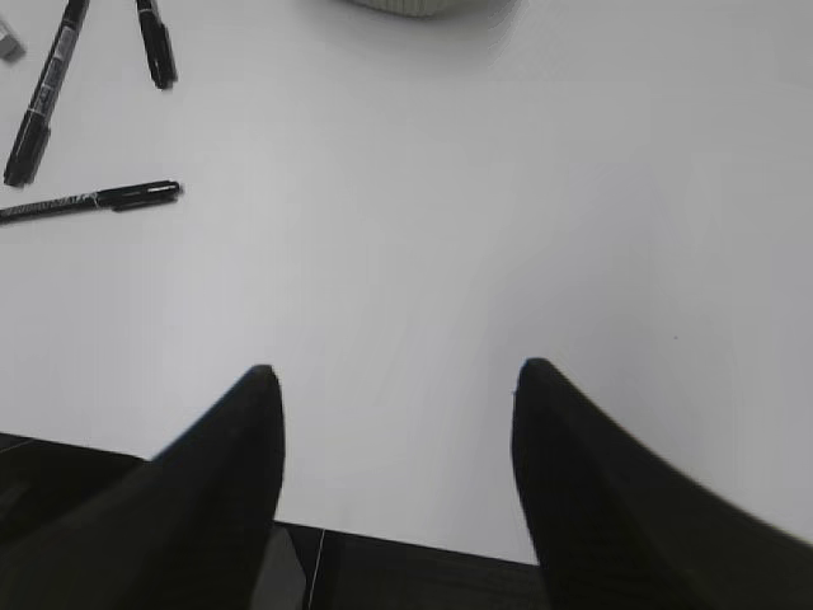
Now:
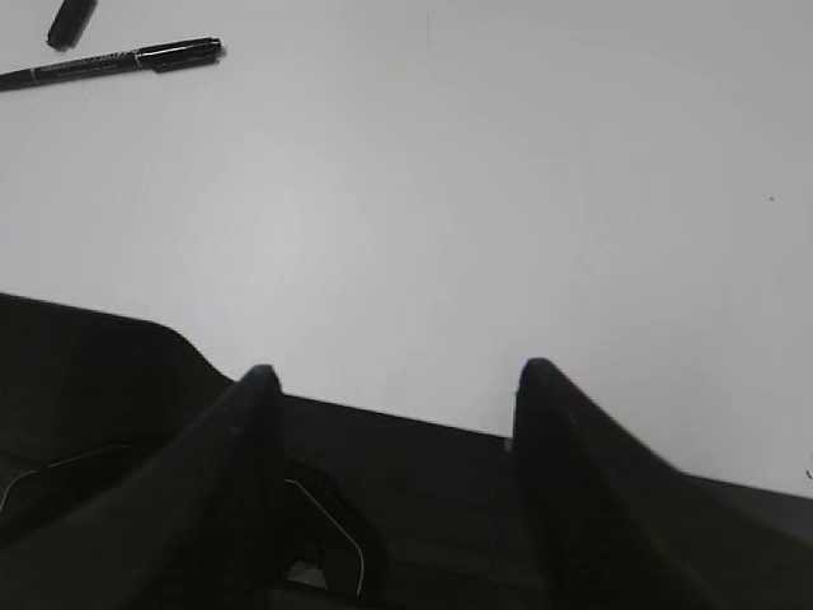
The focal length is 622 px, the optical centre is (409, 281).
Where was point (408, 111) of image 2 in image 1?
[357, 253]
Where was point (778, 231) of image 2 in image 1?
[671, 370]
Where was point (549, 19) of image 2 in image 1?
[488, 159]
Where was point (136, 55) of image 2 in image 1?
[95, 199]
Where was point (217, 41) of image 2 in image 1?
[175, 183]
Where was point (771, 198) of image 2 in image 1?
[669, 339]
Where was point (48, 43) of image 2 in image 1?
[6, 183]
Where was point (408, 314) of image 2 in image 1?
[357, 447]
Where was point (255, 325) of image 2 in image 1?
hidden
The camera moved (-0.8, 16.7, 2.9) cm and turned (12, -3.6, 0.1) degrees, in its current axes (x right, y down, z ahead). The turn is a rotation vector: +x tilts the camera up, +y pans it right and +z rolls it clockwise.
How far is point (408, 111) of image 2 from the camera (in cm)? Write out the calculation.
In image 1: (357, 253)
Lens distortion: small
With the camera's turn undone = (357, 253) rotated by (-12, 3.6, -0.1) degrees = (396, 384)
Disparity in y = 384 − 111 = 273 px
Pixels from centre = 384 − 281 = 103 px
Depth = (focal length × move down − pixels from centre × move ahead) ÷ disparity = (622 × 16.7 − 103 × 2.9) ÷ 273 = (10387.4 − 298.7) ÷ 273 = 10088.7 ÷ 273 = 37.0 cm
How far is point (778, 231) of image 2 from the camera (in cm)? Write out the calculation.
In image 1: (671, 370)
Lens distortion: small
With the camera's turn undone = (671, 370) rotated by (-12, 3.6, -0.1) degrees = (735, 514)
Disparity in y = 514 − 231 = 283 px
Pixels from centre = 514 − 281 = 233 px
Depth = (focal length × move down − pixels from centre × move ahead) ÷ disparity = (622 × 16.7 − 233 × 2.9) ÷ 283 = (10387.4 − 675.7) ÷ 283 = 9711.7 ÷ 283 = 34.3 cm
